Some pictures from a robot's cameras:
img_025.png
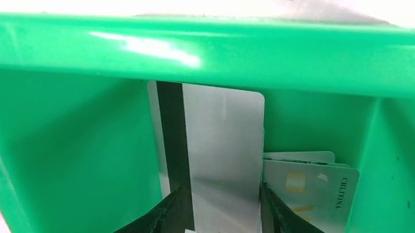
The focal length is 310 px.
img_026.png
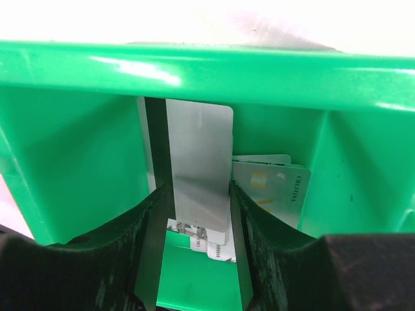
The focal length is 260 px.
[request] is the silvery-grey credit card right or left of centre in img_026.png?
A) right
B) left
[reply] A)
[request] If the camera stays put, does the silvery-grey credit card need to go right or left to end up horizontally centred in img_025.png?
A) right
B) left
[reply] B)
